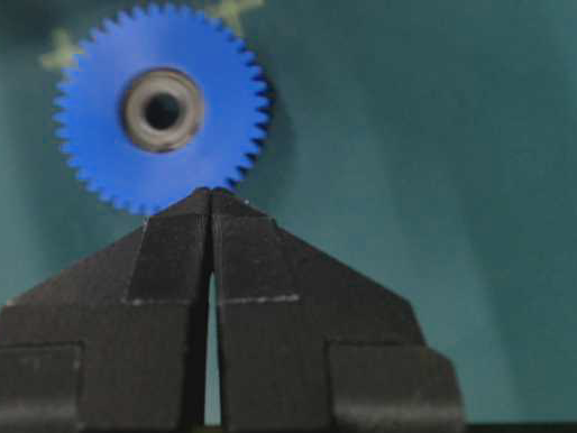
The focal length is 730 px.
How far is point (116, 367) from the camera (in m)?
0.078
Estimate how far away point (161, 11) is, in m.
0.303
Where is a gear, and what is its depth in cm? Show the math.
Location: (99, 123)
Opposite edges: (58, 138), (263, 72)
Size in pixels = sqrt((263 - 58)^2 + (138 - 72)^2) = 215 px
True size: about 8.6 cm
Distance = focal length * true size / size in pixels = 730 * 8.6 / 215 = 29.2 cm
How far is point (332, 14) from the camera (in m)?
0.299
